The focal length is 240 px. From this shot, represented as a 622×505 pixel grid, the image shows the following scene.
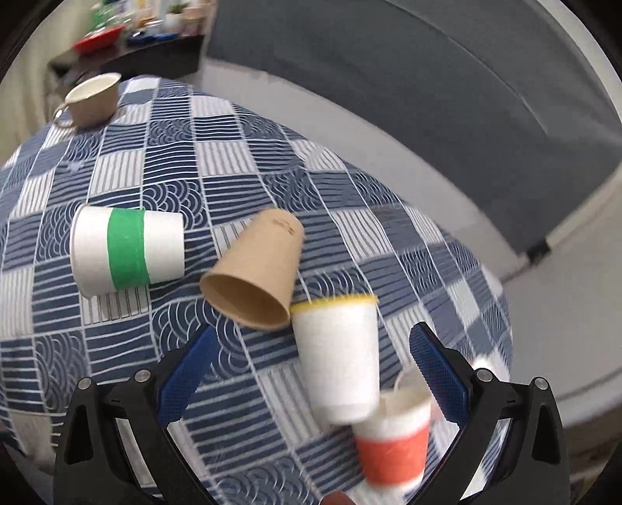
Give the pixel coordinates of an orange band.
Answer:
(393, 439)

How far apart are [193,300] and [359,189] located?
276mm

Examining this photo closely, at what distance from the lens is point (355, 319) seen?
0.515ft

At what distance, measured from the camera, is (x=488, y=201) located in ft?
1.634

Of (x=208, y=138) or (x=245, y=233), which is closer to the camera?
(x=245, y=233)

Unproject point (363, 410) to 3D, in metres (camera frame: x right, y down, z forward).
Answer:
(0.037, 0.109, 0.140)

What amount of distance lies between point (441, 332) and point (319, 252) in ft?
0.650

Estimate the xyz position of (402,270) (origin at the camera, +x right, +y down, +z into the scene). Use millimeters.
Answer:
(121, 19, 299)

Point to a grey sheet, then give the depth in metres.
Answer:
[389, 78], 0.393 metres

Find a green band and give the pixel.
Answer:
(128,249)

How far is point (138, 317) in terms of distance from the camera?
0.156 m

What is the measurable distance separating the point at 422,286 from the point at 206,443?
310 millimetres

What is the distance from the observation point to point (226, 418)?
5.78 inches

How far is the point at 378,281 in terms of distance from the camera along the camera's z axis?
0.273 m

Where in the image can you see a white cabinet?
(575, 303)

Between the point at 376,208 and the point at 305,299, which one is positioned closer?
the point at 305,299

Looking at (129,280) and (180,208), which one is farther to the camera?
(180,208)

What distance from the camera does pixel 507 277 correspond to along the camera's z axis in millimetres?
623

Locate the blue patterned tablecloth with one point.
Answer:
[233,163]

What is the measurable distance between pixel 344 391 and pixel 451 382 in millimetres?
96

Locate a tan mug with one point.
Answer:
(93, 99)

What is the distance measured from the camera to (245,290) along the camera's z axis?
190 mm

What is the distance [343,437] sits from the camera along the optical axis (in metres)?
0.169
